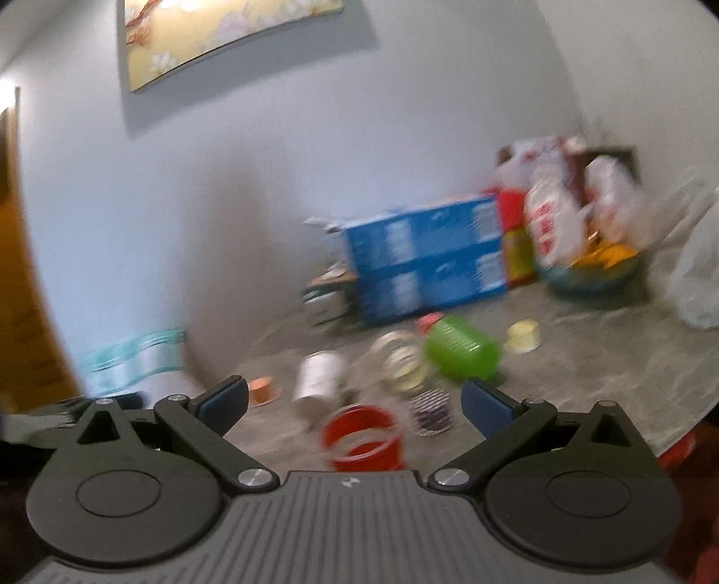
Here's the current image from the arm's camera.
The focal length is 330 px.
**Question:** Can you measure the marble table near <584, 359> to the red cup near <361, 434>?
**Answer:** 0.299 m

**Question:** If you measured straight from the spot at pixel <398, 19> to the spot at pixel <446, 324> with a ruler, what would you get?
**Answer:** 0.890 m

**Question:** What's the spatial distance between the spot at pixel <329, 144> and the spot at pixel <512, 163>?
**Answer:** 0.485 m

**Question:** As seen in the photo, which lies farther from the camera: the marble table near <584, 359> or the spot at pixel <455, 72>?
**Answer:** The spot at pixel <455, 72>

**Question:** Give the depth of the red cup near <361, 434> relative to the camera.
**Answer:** 0.295 m

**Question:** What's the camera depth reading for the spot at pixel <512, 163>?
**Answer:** 0.754 m

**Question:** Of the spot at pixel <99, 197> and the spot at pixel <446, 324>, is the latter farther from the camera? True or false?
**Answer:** False

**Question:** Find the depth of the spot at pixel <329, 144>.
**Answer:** 0.822 m

